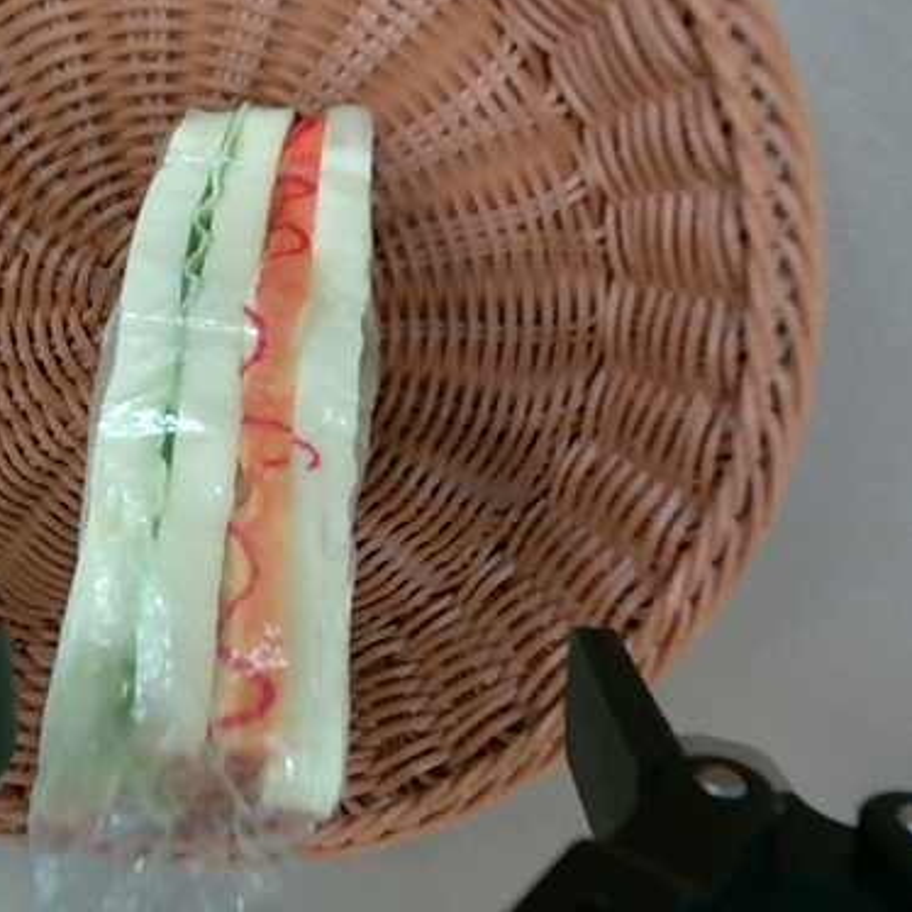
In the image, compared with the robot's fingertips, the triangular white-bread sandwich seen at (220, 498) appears higher.
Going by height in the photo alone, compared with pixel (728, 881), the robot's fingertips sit higher.
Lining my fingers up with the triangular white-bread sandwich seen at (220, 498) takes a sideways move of 13 mm to the left.
